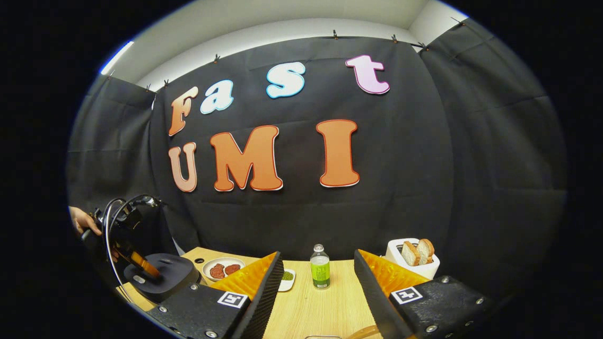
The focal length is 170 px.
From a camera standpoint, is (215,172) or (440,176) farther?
(215,172)

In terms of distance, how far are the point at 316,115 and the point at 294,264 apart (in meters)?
0.724

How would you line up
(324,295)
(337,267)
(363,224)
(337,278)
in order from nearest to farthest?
1. (324,295)
2. (337,278)
3. (337,267)
4. (363,224)

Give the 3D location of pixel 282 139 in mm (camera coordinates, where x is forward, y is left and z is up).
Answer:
(688, 80, 139)

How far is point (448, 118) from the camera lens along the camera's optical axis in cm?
52.9

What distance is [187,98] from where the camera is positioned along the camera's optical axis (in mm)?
781

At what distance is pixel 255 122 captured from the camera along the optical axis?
70.8 centimetres

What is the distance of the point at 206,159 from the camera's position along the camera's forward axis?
75.7 cm

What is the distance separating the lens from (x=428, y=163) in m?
0.581

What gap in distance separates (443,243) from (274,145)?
3.233 feet

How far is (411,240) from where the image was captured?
41.5 cm

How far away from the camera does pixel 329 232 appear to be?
0.663 m

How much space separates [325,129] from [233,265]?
2.546 ft

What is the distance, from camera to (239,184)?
730mm

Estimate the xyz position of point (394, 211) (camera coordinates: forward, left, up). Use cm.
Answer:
(61.4, -38.9, -19.7)

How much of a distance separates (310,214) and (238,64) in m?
0.957

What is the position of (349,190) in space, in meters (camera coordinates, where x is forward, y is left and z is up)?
(0.648, -0.191, -0.093)

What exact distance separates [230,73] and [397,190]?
1.059m

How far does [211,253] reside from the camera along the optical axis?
28.89 inches

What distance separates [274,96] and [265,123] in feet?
0.491

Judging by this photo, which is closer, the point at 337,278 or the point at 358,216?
the point at 337,278

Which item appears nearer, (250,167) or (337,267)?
(337,267)

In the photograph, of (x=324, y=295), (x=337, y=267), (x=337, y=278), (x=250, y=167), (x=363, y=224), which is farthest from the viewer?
(x=250, y=167)
